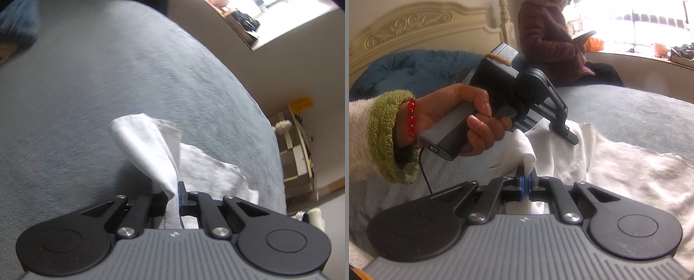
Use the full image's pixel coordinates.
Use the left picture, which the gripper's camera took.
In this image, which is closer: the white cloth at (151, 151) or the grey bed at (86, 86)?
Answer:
The white cloth.
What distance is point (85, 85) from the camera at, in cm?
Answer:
About 19.7 cm.
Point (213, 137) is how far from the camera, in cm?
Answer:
About 37.5 cm.
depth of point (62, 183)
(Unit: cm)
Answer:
About 14.3 cm.
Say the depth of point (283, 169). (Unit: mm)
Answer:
About 1423 mm.
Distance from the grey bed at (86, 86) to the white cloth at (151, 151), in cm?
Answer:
About 14.8 cm.
